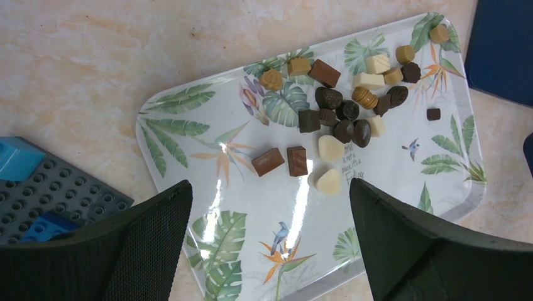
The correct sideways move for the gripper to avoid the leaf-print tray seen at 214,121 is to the right.
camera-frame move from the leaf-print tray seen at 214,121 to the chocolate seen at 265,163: 6.0 cm to the right, 4.8 cm down and 0.0 cm forward
